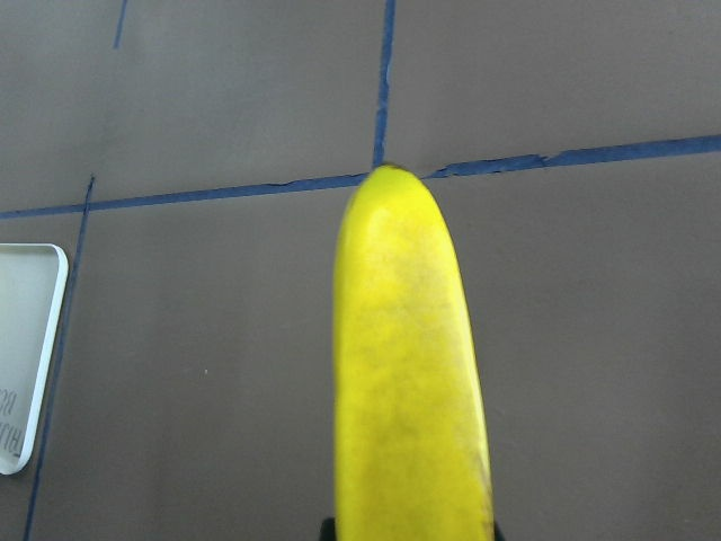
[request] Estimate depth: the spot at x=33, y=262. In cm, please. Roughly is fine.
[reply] 66 cm.
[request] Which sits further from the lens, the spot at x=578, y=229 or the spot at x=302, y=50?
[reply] The spot at x=302, y=50.
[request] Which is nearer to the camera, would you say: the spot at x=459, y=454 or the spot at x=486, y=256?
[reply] The spot at x=459, y=454.
